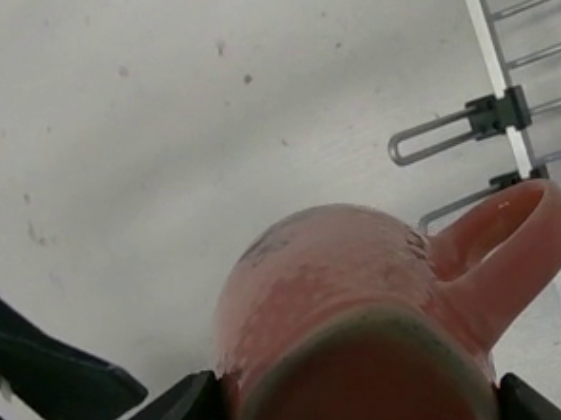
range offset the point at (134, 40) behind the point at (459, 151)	11.9 cm
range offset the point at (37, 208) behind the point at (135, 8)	11.5 cm
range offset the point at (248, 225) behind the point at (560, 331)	11.2 cm
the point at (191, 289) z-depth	57.2 cm
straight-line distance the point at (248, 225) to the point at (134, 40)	15.2 cm
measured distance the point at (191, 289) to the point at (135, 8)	20.4 cm
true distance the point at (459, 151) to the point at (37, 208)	38.0 cm
